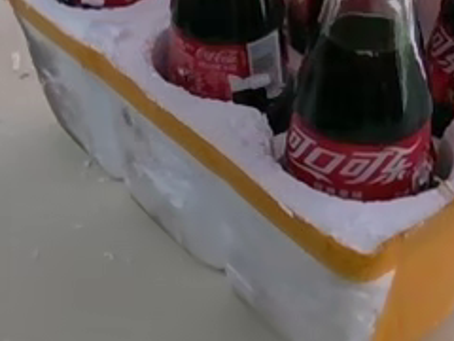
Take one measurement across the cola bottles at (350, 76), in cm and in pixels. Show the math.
Real size ≈ 4.0 cm
Edge pixels: (296, 81), (425, 70)
Apparent size = √((425 - 296)² + (81 - 70)²) = 129 px
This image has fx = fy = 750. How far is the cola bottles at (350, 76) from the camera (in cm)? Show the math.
Depth = focal length × real size / apparent size = 750 × 4.0 / 129 = 23.3 cm
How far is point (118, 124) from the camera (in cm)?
34.4
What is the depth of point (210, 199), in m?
0.299
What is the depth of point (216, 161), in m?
0.276
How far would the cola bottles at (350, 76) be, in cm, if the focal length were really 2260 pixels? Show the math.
Depth = focal length × real size / apparent size = 2260 × 4.0 / 129 = 70.1 cm
